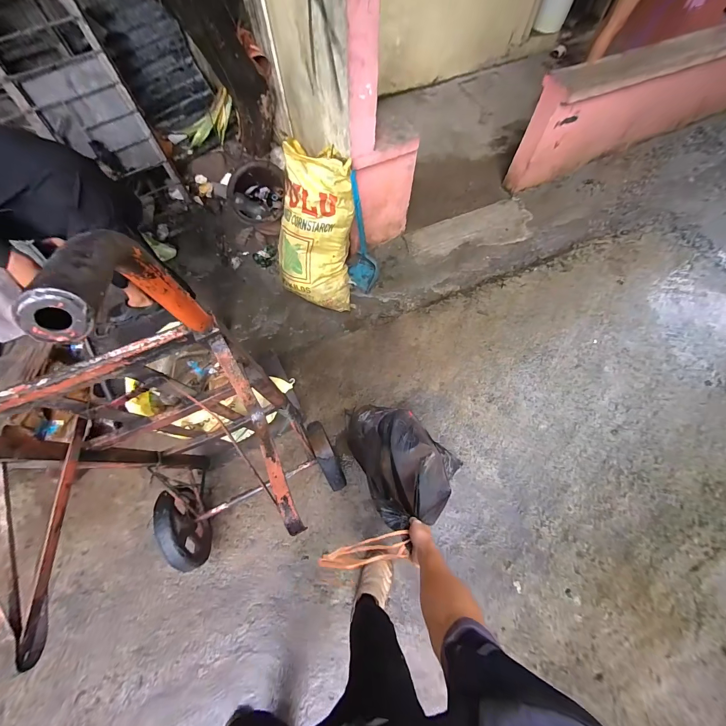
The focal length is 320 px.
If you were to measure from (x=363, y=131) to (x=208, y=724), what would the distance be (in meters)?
2.197

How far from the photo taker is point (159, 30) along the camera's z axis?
1785mm

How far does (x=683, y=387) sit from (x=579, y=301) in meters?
0.626

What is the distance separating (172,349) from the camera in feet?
1.701

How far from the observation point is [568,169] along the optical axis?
7.339 feet

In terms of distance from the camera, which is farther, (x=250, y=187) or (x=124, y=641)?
(x=250, y=187)

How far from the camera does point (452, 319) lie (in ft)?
5.701

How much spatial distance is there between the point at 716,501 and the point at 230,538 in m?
2.003

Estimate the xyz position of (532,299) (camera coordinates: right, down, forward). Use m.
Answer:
(0.949, -0.354, 1.793)

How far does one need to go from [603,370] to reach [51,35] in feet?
10.333

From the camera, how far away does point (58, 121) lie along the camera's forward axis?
1.616 meters

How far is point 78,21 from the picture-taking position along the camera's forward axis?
1.530 meters

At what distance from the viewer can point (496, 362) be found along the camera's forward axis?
5.304ft

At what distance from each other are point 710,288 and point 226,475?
2.783m

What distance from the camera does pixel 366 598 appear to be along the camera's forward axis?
3.746 ft

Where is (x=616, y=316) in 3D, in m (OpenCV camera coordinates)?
(1.349, -0.246, 1.707)

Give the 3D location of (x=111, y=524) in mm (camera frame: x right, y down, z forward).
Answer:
(-1076, 690, 1370)

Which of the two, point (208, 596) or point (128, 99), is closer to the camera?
point (208, 596)

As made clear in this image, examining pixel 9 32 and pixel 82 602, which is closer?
pixel 82 602

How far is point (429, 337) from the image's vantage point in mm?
1715

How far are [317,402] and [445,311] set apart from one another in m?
0.853
